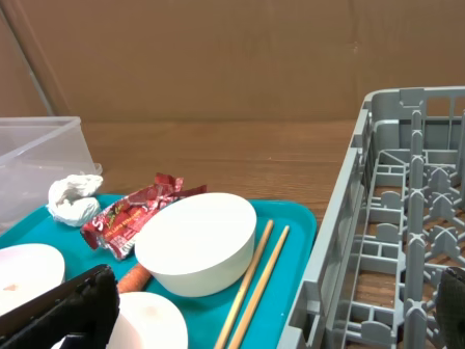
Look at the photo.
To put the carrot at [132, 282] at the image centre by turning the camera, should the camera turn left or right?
left

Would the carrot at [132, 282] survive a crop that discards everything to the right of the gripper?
yes

